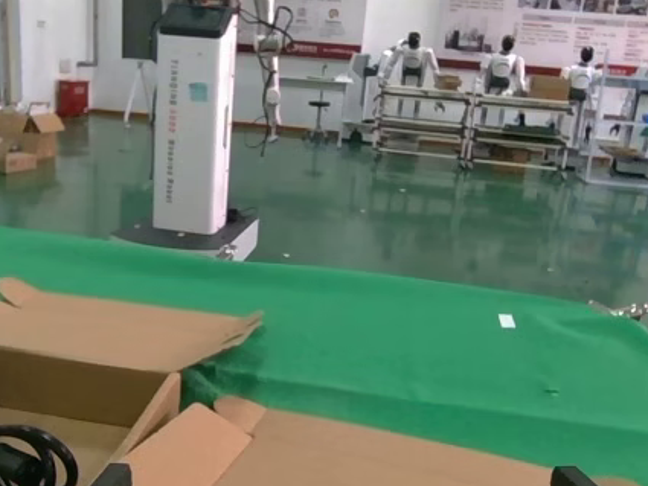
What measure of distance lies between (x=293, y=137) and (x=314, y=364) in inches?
246.47

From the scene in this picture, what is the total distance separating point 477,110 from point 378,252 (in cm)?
317.8

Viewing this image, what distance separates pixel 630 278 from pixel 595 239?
0.674 m

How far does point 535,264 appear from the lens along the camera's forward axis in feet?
11.299

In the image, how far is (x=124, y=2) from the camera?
646.5 centimetres

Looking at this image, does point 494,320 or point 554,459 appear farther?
point 494,320

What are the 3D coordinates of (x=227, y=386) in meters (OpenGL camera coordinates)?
(-0.083, -0.124, -0.516)

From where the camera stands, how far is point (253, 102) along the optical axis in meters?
6.082

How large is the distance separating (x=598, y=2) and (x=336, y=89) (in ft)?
9.209

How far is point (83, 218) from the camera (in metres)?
3.618

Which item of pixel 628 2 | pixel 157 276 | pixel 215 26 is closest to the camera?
pixel 157 276

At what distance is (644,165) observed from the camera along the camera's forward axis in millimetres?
5834

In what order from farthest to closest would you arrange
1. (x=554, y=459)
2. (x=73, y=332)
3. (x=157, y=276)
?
(x=157, y=276)
(x=73, y=332)
(x=554, y=459)

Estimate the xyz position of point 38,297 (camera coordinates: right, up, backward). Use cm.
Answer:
(-32.0, -6.2, -65.6)

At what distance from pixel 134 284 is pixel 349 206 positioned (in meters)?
3.565

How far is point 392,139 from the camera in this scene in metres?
6.263

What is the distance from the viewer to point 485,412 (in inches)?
20.41

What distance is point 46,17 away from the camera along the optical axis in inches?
240.67

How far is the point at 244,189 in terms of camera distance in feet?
14.527

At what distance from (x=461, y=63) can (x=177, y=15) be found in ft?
15.221

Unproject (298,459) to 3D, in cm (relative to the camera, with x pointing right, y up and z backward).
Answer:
(-1.8, -15.1, -41.9)

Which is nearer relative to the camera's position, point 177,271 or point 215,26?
point 177,271

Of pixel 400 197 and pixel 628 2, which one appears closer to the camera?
pixel 400 197
